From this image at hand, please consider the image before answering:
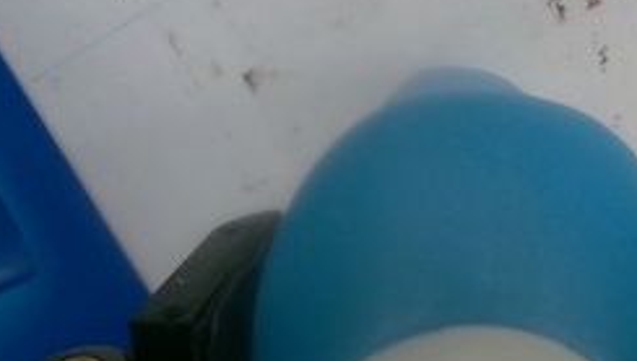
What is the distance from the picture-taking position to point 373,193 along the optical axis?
0.075 meters

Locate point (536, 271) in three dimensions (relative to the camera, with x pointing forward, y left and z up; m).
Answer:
(0.065, -0.026, -0.011)

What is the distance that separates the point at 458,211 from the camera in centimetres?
6.9

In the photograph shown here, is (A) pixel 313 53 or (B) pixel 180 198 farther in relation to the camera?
(B) pixel 180 198

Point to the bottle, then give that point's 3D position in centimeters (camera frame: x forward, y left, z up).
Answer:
(482, 237), at (6.7, -2.0, -0.7)

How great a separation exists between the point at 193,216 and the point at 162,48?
67 mm

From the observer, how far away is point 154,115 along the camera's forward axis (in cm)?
23.6

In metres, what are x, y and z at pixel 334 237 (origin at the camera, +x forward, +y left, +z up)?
(0.076, -0.002, -0.008)

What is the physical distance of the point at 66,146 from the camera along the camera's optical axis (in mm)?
246

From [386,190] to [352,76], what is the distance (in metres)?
0.149

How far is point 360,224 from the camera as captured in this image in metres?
0.074

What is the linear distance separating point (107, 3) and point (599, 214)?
21.1cm

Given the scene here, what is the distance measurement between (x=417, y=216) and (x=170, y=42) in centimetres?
18.2

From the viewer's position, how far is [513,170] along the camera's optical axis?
71 mm

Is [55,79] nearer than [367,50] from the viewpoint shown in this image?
No

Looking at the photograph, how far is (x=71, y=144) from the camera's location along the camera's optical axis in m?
0.245

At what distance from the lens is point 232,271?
0.087m

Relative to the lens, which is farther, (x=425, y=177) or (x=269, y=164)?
(x=269, y=164)
